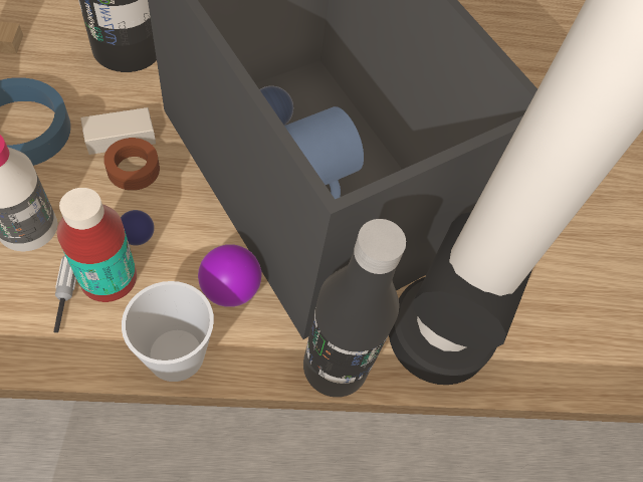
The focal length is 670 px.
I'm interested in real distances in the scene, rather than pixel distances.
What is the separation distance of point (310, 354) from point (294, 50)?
1.199 feet

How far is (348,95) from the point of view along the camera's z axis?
0.763 m

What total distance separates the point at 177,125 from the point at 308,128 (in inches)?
6.32

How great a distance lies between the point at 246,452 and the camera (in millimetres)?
1226

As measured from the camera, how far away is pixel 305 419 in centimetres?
126.7

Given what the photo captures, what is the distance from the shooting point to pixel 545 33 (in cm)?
86.0

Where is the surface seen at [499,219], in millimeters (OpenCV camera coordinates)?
(113, -14, 417)

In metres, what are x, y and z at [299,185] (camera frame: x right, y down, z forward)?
(-0.015, -0.038, 0.455)

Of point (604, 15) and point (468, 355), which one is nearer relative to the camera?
point (604, 15)

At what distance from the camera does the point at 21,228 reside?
0.600 m

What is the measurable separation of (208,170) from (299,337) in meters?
0.190

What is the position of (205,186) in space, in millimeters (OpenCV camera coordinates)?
(-118, -56, 689)

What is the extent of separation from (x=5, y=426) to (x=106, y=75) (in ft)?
2.493

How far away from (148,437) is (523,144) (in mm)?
1038

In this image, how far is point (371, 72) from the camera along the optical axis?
0.696m

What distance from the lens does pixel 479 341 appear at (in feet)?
1.702

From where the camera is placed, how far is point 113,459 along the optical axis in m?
1.199

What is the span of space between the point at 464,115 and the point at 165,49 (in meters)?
0.279

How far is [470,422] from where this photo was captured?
1.295 m
